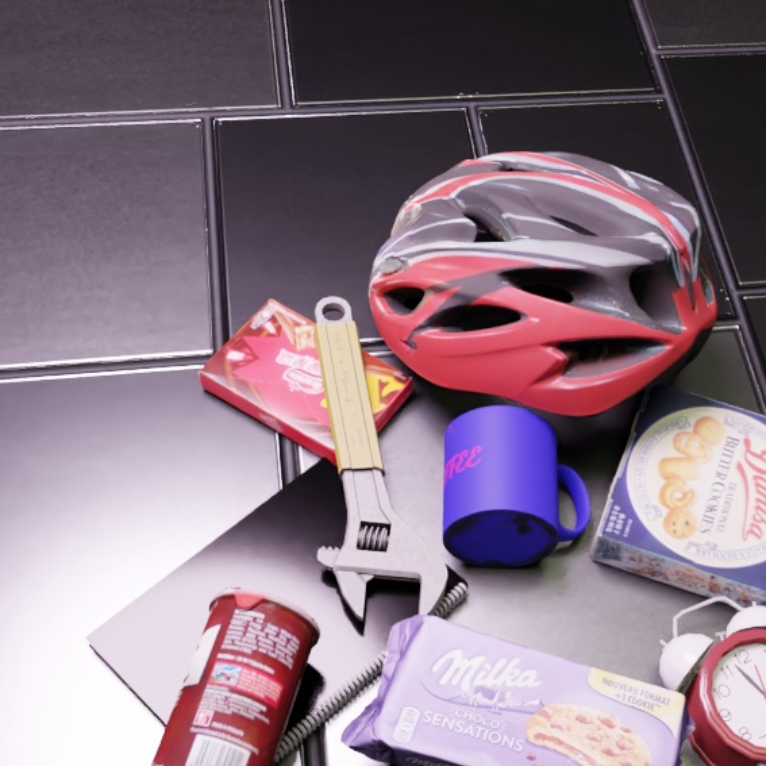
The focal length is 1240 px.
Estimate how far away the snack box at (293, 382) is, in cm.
92.6
